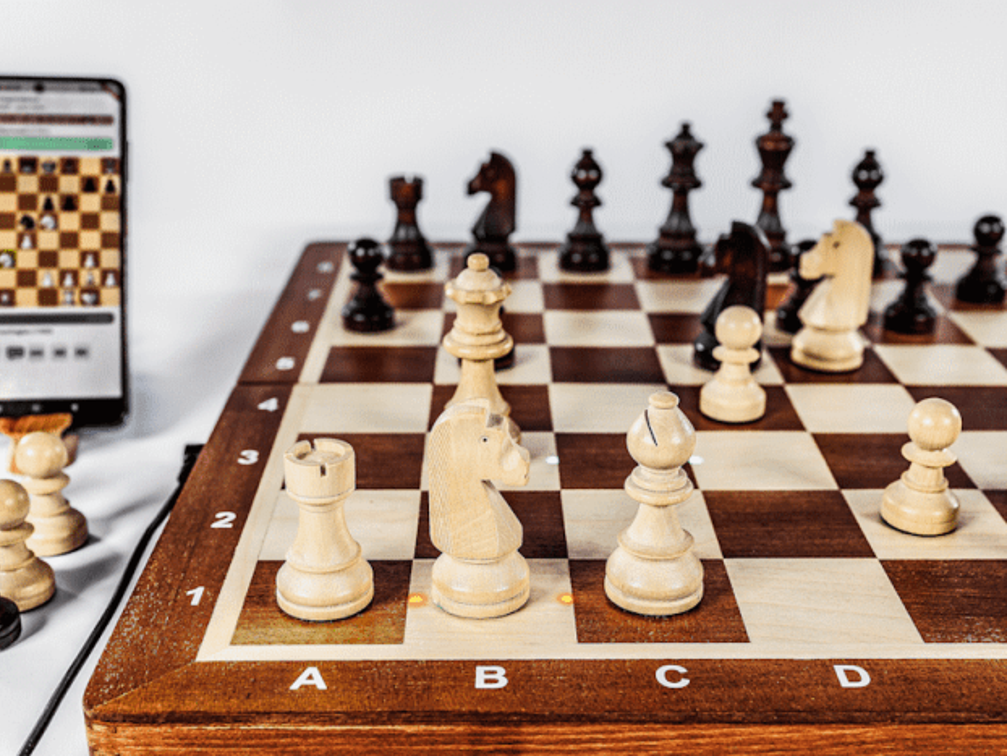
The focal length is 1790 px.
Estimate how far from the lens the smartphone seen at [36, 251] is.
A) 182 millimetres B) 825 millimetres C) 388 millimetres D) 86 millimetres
B
